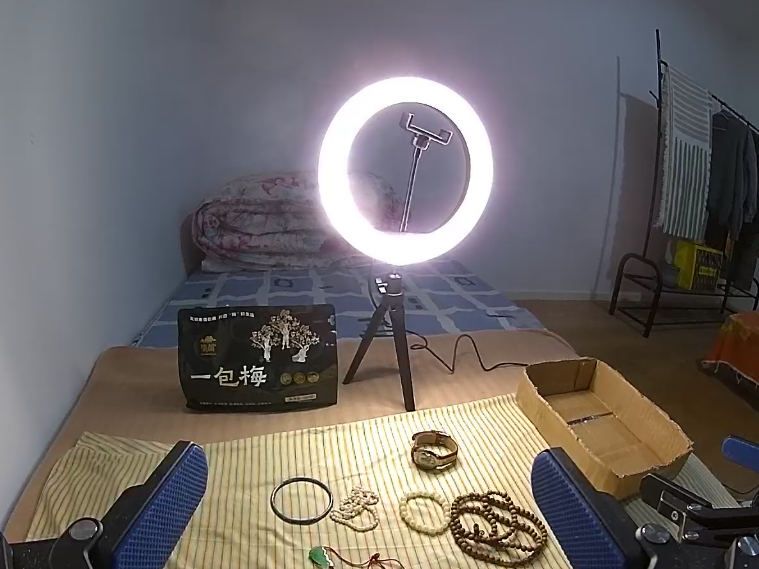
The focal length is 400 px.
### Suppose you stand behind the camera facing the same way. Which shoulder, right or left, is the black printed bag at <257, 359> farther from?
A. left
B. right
B

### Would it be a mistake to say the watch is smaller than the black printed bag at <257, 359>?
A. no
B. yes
A

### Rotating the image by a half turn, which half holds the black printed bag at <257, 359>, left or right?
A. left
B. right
B

